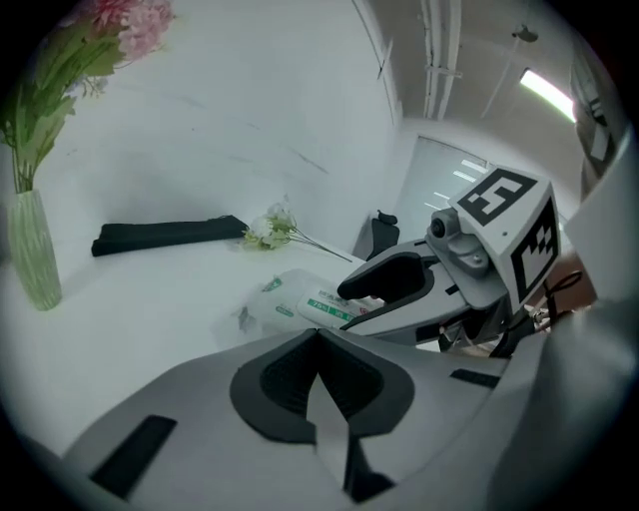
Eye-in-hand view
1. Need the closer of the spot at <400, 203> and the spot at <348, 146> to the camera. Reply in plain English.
Should be the spot at <348, 146>.
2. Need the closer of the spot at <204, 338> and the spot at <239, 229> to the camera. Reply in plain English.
Should be the spot at <204, 338>.
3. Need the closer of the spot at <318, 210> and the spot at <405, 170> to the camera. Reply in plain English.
Should be the spot at <318, 210>.
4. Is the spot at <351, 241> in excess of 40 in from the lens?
yep
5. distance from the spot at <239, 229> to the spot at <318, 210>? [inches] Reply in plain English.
Approximately 22.1 in.
